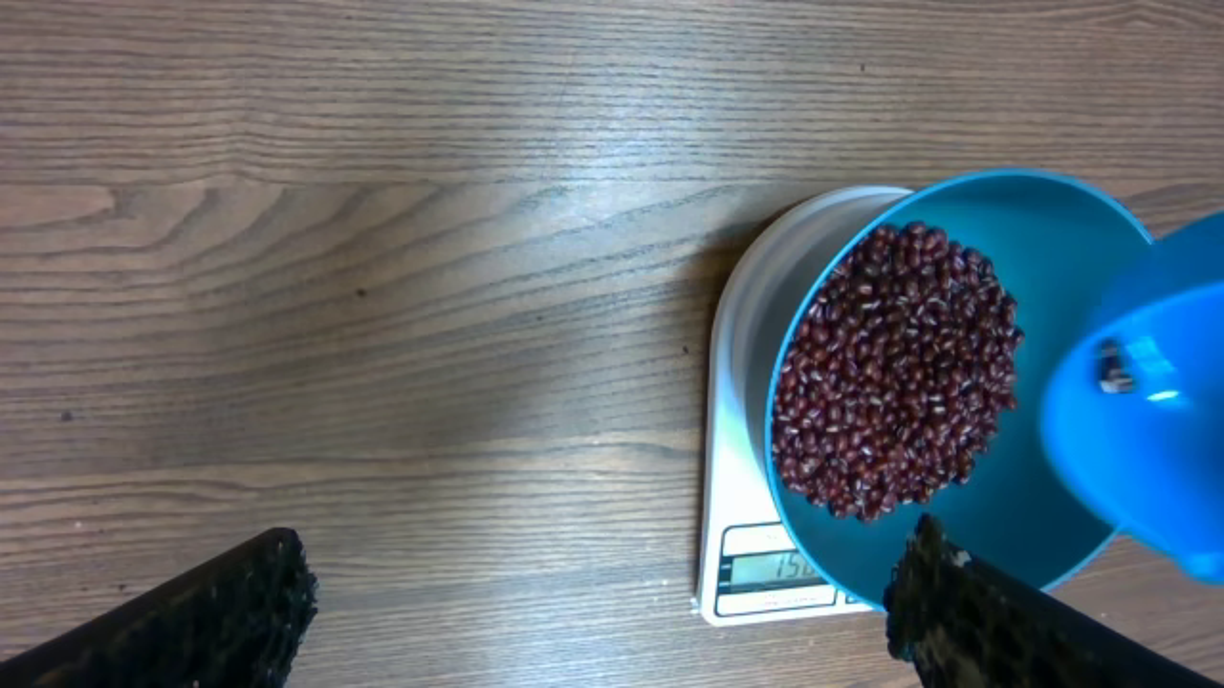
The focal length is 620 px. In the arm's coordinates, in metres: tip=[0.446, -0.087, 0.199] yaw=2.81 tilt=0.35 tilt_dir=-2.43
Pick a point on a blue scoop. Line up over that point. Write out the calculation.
Blue scoop: at (1167, 499)
Going straight down, the gripper lands at: (532, 350)
Error right in the image ≈ 0.144 m
Error up in the image ≈ -0.011 m
Image right, in the arm's axes = (cos(yaw), sin(yaw)) = (cos(2.81), sin(2.81)) = (-0.946, 0.326)
Image up, in the arm's axes = (-sin(yaw), cos(yaw)) = (-0.326, -0.946)
Move = error right · image right + error up · image up = 0.144 · (-0.946, 0.326) + (-0.011) · (-0.326, -0.946) = (-0.133, 0.057) m
Goal = tip + move = (0.446, -0.087) + (-0.133, 0.057) = (0.313, -0.030) m
Length of the move = √((-0.133)² + 0.057²) = 0.145 m
Lined up already (within 0.02 m)? 0.145 ≥ 0.02, so no
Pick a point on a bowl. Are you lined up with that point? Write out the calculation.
Bowl: at (1056, 232)
Going straight down, the gripper lands at: (532, 350)
Error right in the image ≈ 0.199 m
Error up in the image ≈ 0.058 m
Image right, in the arm's axes = (cos(yaw), sin(yaw)) = (cos(2.81), sin(2.81)) = (-0.946, 0.326)
Image up, in the arm's axes = (-sin(yaw), cos(yaw)) = (-0.326, -0.946)
Move = error right · image right + error up · image up = 0.199 · (-0.946, 0.326) + 0.058 · (-0.326, -0.946) = (-0.207, 0.010) m
Goal = tip + move = (0.446, -0.087) + (-0.207, 0.010) = (0.239, -0.077) m
Length of the move = √((-0.207)² + 0.010²) = 0.207 m
Lined up (within 0.02 m)? 0.207 ≥ 0.02, so no
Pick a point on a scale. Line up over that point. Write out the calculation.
Scale: at (758, 581)
Going straight down, the gripper lands at: (532, 350)
Error right in the image ≈ 0.114 m
Error up in the image ≈ -0.119 m
Image right, in the arm's axes = (cos(yaw), sin(yaw)) = (cos(2.81), sin(2.81)) = (-0.946, 0.326)
Image up, in the arm's axes = (-sin(yaw), cos(yaw)) = (-0.326, -0.946)
Move = error right · image right + error up · image up = 0.114 · (-0.946, 0.326) + (-0.119) · (-0.326, -0.946) = (-0.069, 0.150) m
Goal = tip + move = (0.446, -0.087) + (-0.069, 0.150) = (0.377, 0.063) m
Length of the move = √((-0.069)² + 0.150²) = 0.165 m
Lined up already (within 0.02 m)? 0.165 ≥ 0.02, so no
